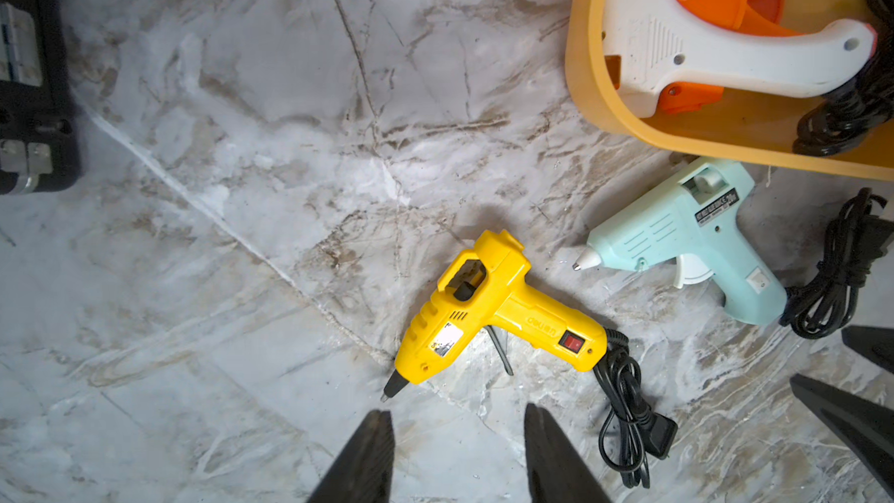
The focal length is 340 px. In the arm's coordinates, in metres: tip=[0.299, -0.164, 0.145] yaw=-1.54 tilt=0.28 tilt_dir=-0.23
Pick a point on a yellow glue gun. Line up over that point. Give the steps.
Yellow glue gun: pixel (484, 294)
Spot straight below the gripper: (446, 282)
Gap right in the image ≈ 0.023 m
Gap up in the image ≈ -0.004 m
Image right, in the arm's axes = (cos(yaw), sin(yaw)) = (cos(-1.54), sin(-1.54)) = (0.031, -1.000)
Image up, in the arm's axes = (-sin(yaw), cos(yaw)) = (1.000, 0.031)
Move = gap right * image right + gap up * image up = 0.023 * (0.031, -1.000) + (-0.004) * (1.000, 0.031) = (-0.003, -0.023) m
Target = tip + move = (0.299, -0.164) + (-0.003, -0.023) = (0.296, -0.187) m
Distance to move = sqrt((-0.003)^2 + (-0.023)^2) = 0.023 m
Lined up before moving (within 0.02 m)? 0.023 >= 0.02, so no
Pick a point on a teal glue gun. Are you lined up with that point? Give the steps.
Teal glue gun: pixel (681, 221)
Spot straight below the gripper: (446, 282)
Gap right in the image ≈ 0.138 m
Gap up in the image ≈ 0.037 m
Image right, in the arm's axes = (cos(yaw), sin(yaw)) = (cos(-1.54), sin(-1.54)) = (0.031, -1.000)
Image up, in the arm's axes = (-sin(yaw), cos(yaw)) = (1.000, 0.031)
Move = gap right * image right + gap up * image up = 0.138 * (0.031, -1.000) + 0.037 * (1.000, 0.031) = (0.041, -0.137) m
Target = tip + move = (0.299, -0.164) + (0.041, -0.137) = (0.340, -0.301) m
Distance to move = sqrt(0.041^2 + (-0.137)^2) = 0.143 m
Lined up (within 0.02 m)? 0.143 >= 0.02, so no
